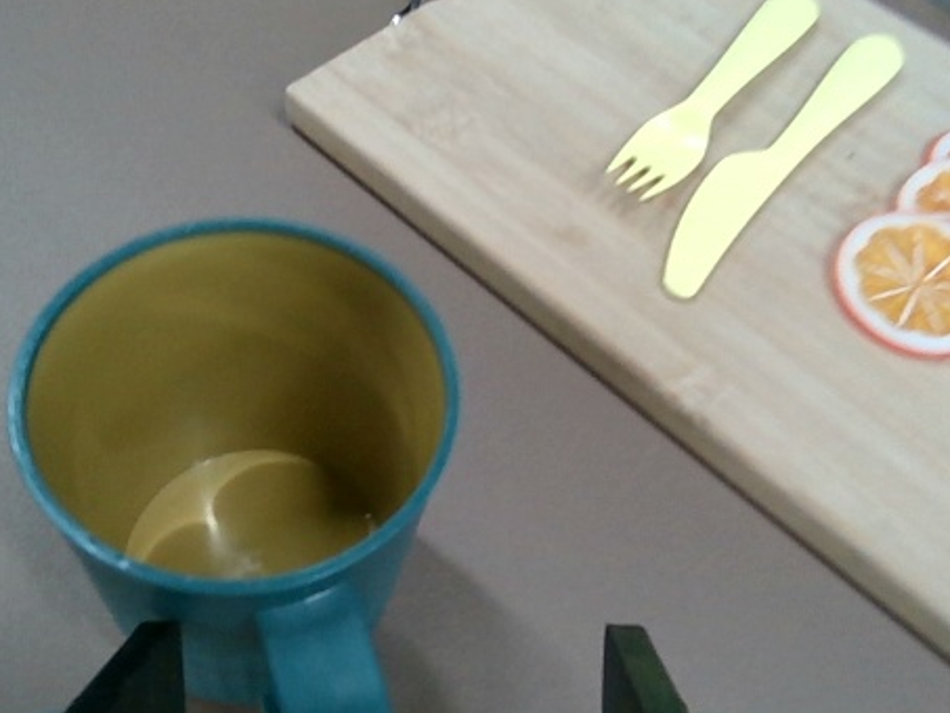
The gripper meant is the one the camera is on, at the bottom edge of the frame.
Q1. Euclidean distance, fingertips → the cup, in millimetres? No need to be exact.
A1. ~91 mm.

Q2. distance from fingertips to the handle at (326, 707), in millimetres? No need to be exact.
A2. ~27 mm.

